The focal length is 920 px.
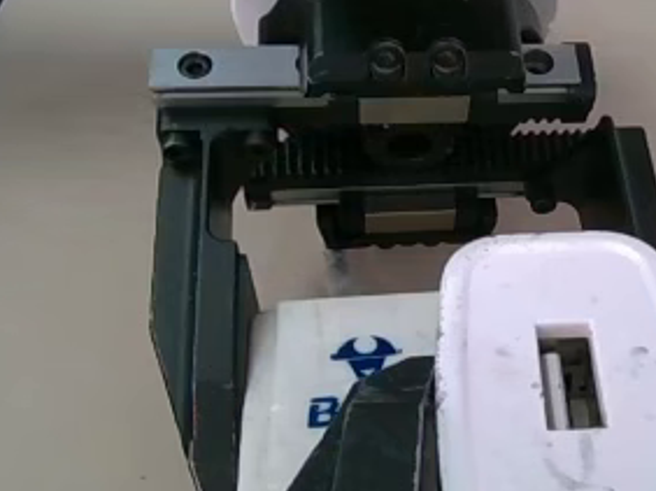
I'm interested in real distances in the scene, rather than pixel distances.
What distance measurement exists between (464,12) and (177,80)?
0.05 meters

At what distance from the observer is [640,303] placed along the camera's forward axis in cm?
8.3

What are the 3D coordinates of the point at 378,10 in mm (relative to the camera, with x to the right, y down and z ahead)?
(9, -41, 163)

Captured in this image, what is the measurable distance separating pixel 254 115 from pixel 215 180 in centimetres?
1.4

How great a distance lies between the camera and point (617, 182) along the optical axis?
6.19 inches

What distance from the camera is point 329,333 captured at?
0.430ft

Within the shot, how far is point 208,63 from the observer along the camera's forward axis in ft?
0.55

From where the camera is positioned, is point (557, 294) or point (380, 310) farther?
point (380, 310)

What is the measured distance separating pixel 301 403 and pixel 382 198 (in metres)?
0.07

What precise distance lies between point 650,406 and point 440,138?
109 mm

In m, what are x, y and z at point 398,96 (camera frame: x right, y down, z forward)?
(0.013, -0.026, 0.162)

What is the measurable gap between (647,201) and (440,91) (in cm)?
4.1

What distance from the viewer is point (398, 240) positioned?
19.7cm

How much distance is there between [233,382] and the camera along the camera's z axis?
0.452 ft

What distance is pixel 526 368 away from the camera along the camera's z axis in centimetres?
7.7

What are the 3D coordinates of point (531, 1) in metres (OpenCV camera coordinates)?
(0.040, -0.048, 0.180)

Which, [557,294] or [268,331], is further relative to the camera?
[268,331]

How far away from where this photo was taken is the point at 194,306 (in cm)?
14.6

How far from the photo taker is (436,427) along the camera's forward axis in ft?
0.25

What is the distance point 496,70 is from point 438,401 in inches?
3.71
